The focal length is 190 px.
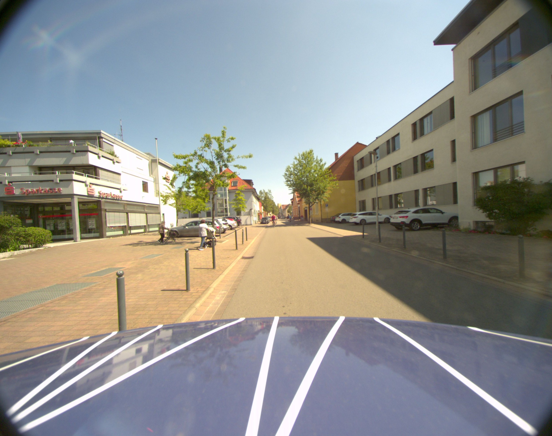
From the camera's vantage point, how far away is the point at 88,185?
1483 cm

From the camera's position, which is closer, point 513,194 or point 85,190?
point 513,194

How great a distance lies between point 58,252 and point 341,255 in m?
15.2

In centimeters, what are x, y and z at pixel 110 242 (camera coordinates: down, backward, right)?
(165, -1407, -1208)

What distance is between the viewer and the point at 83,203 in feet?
52.8

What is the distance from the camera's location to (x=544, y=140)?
26.8 feet

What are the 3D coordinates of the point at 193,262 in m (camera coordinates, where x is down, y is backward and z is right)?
(1.65, -7.60, -3.28)

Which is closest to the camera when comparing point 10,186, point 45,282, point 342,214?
point 45,282

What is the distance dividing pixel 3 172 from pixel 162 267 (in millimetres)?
20285

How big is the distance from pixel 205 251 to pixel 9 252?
34.3 ft

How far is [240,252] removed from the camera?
9.58 meters

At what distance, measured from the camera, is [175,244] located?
1304 cm

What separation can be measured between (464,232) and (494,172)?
3380 millimetres

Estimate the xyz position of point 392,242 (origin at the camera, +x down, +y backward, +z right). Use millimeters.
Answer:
(1153, -9992, 5939)

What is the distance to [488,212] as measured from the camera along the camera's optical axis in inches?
342

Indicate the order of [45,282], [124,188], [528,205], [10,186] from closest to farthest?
[45,282]
[528,205]
[10,186]
[124,188]

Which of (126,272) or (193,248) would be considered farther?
(193,248)

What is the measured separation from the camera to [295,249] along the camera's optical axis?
9.65m

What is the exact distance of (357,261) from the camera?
22.1 ft

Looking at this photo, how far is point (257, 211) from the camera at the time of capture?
176 ft

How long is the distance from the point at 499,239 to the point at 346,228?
11.4 m

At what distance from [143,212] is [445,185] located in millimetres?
29240

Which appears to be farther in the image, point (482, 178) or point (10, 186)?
point (10, 186)
